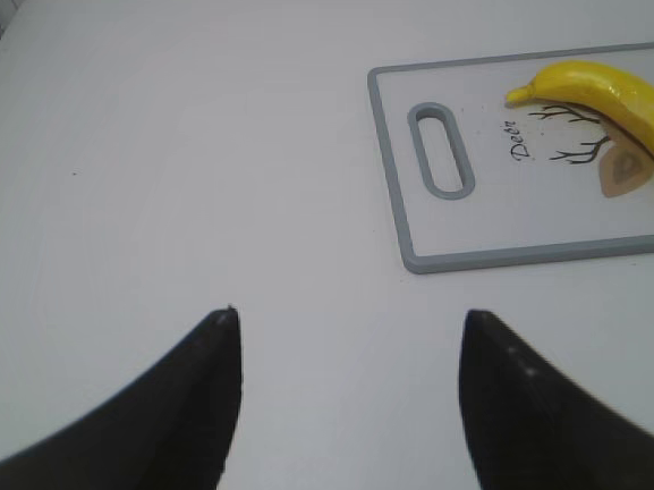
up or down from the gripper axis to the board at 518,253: down
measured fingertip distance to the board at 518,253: 29.6 cm
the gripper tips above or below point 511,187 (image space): below
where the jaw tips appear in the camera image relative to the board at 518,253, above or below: below
